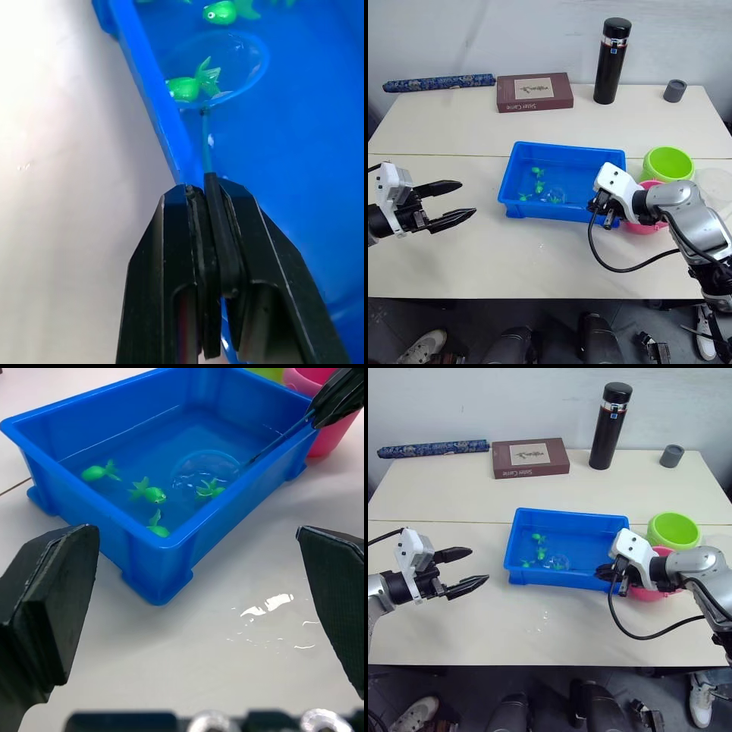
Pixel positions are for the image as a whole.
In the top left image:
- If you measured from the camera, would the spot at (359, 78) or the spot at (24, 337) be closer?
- The spot at (24, 337) is the nearer one.
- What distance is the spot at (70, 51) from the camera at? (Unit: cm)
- Close to 22.7 centimeters.
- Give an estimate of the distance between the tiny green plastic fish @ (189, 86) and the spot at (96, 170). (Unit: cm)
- It comes to 8.2 centimeters.
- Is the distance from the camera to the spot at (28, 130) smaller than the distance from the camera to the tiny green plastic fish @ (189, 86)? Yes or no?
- No.
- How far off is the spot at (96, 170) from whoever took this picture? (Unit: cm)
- Roughly 19.8 centimeters from the viewpoint.
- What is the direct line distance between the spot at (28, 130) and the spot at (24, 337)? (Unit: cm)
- Estimated: 13.3 centimeters.
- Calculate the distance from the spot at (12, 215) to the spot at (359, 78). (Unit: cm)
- Around 24.3 centimeters.
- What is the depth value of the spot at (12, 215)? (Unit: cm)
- I'd estimate 18.9 centimeters.
